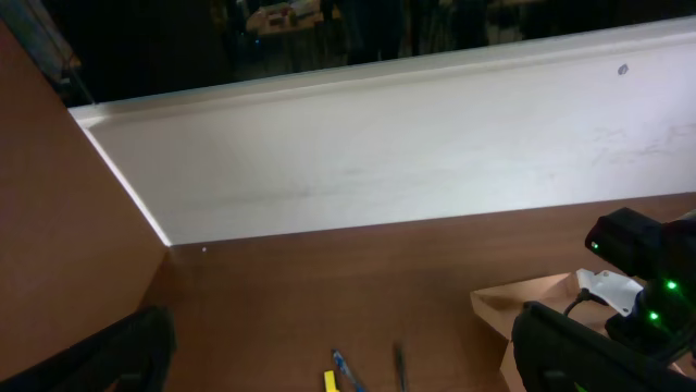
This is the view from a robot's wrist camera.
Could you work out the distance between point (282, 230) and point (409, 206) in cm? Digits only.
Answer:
32.8
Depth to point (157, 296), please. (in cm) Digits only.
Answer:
81.5
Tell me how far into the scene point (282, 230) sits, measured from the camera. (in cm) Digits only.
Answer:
90.7
